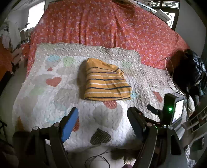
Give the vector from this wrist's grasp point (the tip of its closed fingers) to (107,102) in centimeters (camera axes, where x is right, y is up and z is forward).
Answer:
(1.7, -3.1, 18.7)

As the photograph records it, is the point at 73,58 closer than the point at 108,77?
No

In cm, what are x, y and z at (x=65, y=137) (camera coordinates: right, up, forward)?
(-3.9, -5.3, 6.3)

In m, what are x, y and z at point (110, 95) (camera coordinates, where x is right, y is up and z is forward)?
(0.026, -0.034, 0.299)

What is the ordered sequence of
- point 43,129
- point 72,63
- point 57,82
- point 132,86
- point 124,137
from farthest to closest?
point 72,63
point 132,86
point 57,82
point 124,137
point 43,129

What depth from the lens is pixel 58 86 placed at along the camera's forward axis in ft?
1.13

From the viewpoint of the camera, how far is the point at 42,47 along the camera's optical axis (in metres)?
0.41

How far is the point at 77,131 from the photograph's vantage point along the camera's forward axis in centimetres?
23.5

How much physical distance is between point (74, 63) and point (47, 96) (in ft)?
0.94

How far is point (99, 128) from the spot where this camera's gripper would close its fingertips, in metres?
0.17

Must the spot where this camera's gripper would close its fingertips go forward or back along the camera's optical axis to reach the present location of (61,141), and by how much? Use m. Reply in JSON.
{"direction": "back", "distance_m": 0.078}

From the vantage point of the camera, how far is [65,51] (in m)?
0.47

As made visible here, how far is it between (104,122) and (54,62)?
0.48 m

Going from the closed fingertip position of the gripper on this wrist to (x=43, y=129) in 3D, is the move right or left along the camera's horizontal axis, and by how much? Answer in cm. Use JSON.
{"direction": "left", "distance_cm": 6.6}

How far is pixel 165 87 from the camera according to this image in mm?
496

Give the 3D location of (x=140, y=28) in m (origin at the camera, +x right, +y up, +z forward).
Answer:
(0.315, 0.483, 0.477)

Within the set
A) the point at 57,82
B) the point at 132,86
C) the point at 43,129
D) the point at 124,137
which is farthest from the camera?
the point at 132,86

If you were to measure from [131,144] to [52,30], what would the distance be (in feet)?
2.80

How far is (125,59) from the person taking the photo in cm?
55.9

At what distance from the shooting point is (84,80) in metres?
0.40

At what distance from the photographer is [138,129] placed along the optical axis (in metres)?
0.07

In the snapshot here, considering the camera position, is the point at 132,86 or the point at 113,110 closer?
the point at 113,110

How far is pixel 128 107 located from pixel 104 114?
0.13 meters

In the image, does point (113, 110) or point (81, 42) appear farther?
point (81, 42)

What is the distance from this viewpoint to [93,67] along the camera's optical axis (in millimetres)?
385

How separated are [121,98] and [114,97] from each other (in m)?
0.05

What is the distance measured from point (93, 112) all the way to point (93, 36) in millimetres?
477
